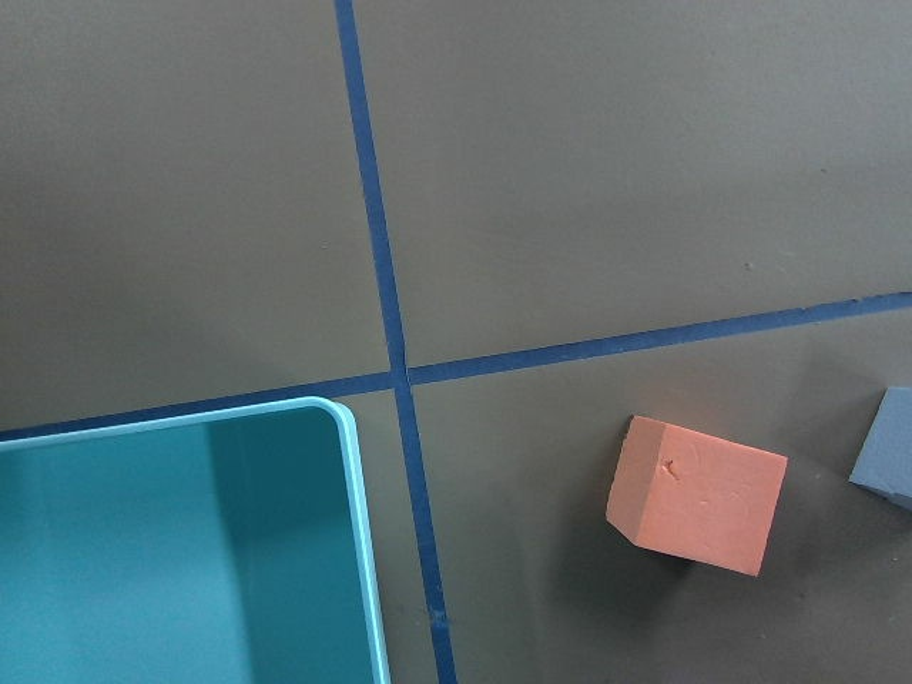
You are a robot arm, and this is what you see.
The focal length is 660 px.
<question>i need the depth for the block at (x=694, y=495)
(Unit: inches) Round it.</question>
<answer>about 13in</answer>
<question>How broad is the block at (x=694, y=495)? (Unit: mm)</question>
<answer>about 79mm</answer>
